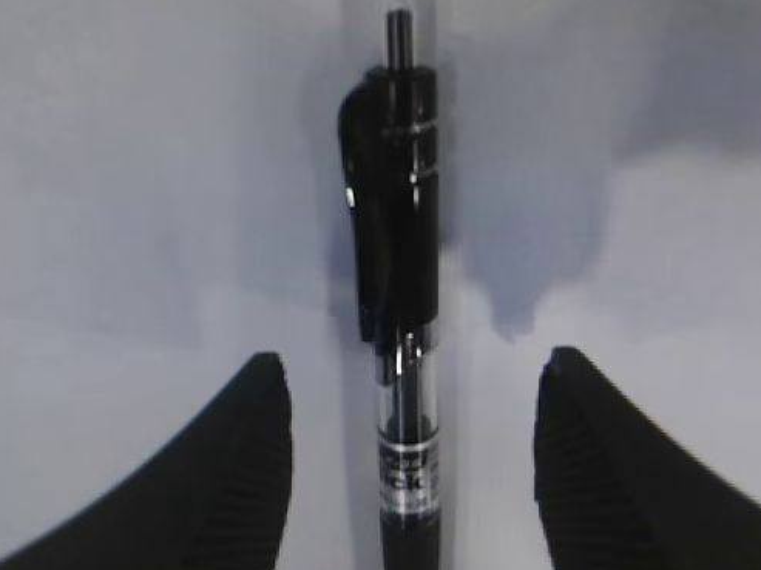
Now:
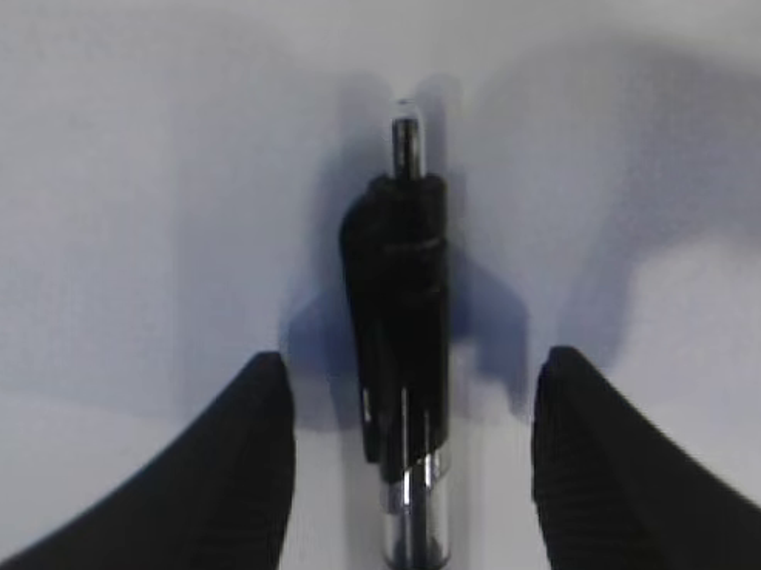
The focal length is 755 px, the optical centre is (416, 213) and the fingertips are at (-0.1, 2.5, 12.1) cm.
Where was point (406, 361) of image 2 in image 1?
[399, 239]
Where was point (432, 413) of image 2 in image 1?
[423, 289]
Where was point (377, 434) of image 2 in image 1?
[372, 316]
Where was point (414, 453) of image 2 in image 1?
[406, 327]
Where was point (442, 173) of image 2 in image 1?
[432, 63]
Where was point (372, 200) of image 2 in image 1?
[369, 87]
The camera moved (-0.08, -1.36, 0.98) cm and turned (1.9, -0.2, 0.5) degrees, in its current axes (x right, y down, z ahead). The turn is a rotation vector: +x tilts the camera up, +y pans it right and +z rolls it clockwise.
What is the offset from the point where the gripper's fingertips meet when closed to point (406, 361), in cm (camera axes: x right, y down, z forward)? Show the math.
Same point in image 1: (399, 239)
Lens distortion: small
With the camera's turn undone = (399, 239) rotated by (-1.9, 0.2, -0.5) degrees = (402, 264)
Parallax in y = 264 − 361 = -97 px
Pixels from centre = 264 − 213 = 51 px
Depth = (focal length × move down − pixels from centre × move ahead) ÷ parallax = (755 × (-1.36) − 51 × 0.98) ÷ (-97) = (-1026.8 − 49.98) ÷ (-97) = -1076.78 ÷ (-97) = 11.1 cm
Right of the camera = (x − centre x) × depth ÷ focal length = (406 − 416) × 11.1 ÷ 755 = -0.1 cm
Down from the camera = (y − centre y) × depth ÷ focal length = (361 − 213) × 11.1 ÷ 755 = 2.2 cm
From the fingertips = (right, down, depth) − fingertips = (-0.1, 2.2, 11.1) − (-0.1, 2.5, 12.1) = (0.0, -0.3, -1.0) cm
If I closed now, would that point be between the fingertips? yes
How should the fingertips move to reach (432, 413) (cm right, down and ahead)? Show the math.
Same point in image 1: (423, 289)
Lens distortion: small
With the camera's turn undone = (423, 289) rotated by (-1.9, 0.2, -0.5) degrees = (426, 314)
Parallax in y = 314 − 413 = -99 px
Pixels from centre = 314 − 213 = 101 px
Depth = (focal length × move down − pixels from centre × move ahead) ÷ parallax = (755 × (-1.36) − 101 × 0.98) ÷ (-99) = (-1026.8 − 98.98) ÷ (-99) = -1125.78 ÷ (-99) = 11.4 cm
Right of the camera = (x − centre x) × depth ÷ focal length = (432 − 416) × 11.4 ÷ 755 = 0.2 cm
Down from the camera = (y − centre y) × depth ÷ focal length = (413 − 213) × 11.4 ÷ 755 = 3.0 cm
From the fingertips = (right, down, depth) − fingertips = (0.2, 3.0, 11.4) − (-0.1, 2.5, 12.1) = (0.3, 0.5, -0.7) cm
If I closed now, would that point be between the fingertips? yes
